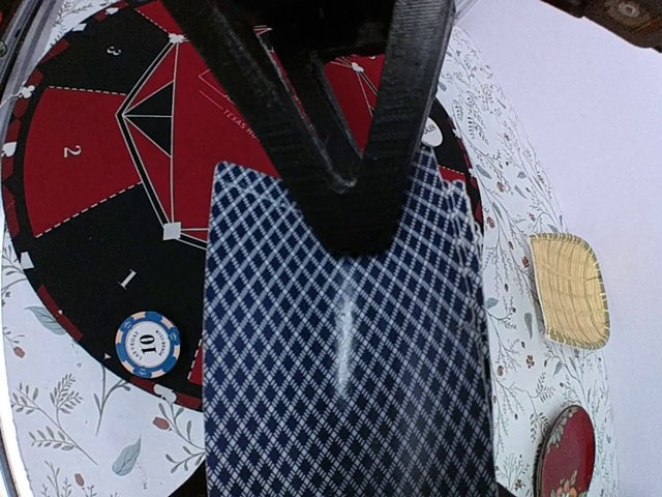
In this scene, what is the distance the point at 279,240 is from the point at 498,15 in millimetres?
740

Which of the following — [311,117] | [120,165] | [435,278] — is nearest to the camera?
[435,278]

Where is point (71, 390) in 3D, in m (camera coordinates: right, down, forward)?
(-0.160, 0.088, 0.162)

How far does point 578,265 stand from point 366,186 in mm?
529

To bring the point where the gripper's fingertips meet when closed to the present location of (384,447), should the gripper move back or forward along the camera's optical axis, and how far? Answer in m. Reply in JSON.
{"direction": "back", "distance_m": 0.037}

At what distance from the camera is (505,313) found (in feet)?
1.154

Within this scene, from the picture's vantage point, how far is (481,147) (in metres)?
0.446

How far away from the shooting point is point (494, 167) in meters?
0.444

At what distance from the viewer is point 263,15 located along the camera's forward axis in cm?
10.1

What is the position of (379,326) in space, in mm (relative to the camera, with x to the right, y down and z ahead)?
(9, 15, 66)

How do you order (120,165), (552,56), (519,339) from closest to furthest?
(120,165), (519,339), (552,56)

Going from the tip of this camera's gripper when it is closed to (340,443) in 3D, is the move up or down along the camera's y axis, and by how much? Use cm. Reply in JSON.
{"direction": "up", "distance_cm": 1.7}

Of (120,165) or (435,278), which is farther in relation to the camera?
(120,165)

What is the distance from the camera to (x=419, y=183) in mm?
77

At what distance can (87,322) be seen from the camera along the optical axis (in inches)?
7.08

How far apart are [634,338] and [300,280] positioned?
59.6cm

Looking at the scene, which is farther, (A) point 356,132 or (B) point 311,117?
(A) point 356,132

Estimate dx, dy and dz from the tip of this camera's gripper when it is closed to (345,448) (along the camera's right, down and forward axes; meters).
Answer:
(0.001, -0.016, -0.037)

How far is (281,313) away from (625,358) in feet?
2.009

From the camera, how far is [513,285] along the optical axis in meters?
0.375

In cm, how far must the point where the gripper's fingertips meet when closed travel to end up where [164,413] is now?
14.9

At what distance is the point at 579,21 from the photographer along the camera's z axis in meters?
0.407

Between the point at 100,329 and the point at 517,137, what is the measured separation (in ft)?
2.018

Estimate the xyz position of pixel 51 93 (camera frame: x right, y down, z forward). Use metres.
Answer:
(-0.233, -0.126, 0.208)

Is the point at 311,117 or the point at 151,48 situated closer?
the point at 311,117

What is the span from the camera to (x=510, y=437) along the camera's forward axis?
299 millimetres

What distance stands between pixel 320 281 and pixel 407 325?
0.062 ft
